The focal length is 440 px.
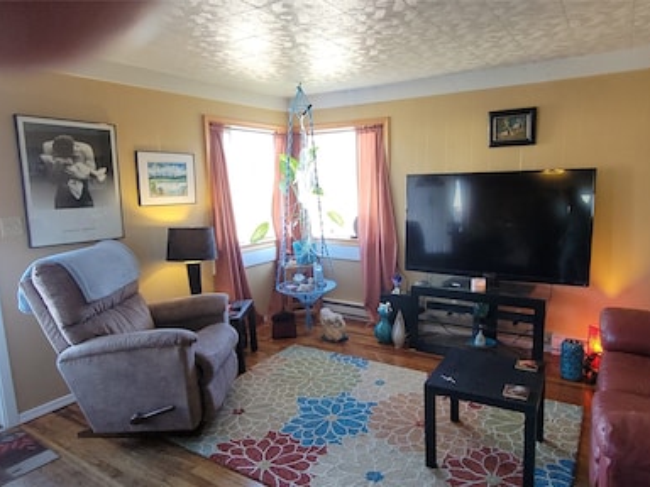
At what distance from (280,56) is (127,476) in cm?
245

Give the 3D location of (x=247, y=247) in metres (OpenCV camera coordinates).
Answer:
(-0.69, 0.04, 4.01)

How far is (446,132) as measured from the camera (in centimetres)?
343

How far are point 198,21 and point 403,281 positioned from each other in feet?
8.21

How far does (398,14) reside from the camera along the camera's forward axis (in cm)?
212

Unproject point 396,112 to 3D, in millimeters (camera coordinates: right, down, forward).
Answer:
(618, -1107, 3645)

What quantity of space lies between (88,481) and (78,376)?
481 mm

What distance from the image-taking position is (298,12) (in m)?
2.10

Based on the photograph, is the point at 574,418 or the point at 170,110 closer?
the point at 574,418

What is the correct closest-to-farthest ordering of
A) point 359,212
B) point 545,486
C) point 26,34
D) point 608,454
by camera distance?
point 26,34 → point 608,454 → point 545,486 → point 359,212

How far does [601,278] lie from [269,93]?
121 inches

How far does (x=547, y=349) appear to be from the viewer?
3.18 m

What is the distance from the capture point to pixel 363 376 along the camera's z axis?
115 inches

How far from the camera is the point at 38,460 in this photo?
2194mm

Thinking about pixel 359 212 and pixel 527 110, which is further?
pixel 359 212

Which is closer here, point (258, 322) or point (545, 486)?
point (545, 486)

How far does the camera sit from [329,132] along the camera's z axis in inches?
160

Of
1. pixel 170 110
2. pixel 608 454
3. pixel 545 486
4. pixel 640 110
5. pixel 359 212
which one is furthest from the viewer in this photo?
pixel 359 212

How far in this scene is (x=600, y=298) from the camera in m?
2.98

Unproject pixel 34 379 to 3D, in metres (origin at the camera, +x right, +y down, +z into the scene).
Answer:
(-1.67, 0.79, 2.63)

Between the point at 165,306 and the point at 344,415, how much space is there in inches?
52.4

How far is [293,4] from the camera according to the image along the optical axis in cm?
201

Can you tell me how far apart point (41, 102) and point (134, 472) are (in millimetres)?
2038
